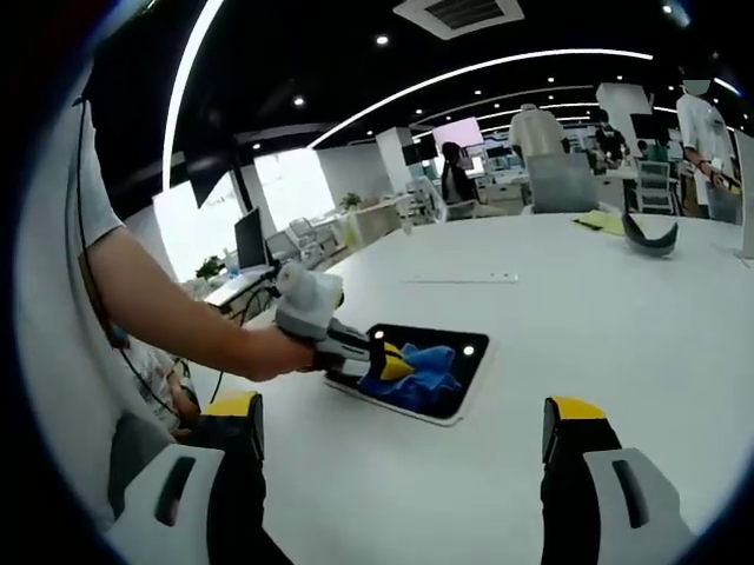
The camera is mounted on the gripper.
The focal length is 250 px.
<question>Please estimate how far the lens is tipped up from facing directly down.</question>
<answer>roughly 70°</answer>
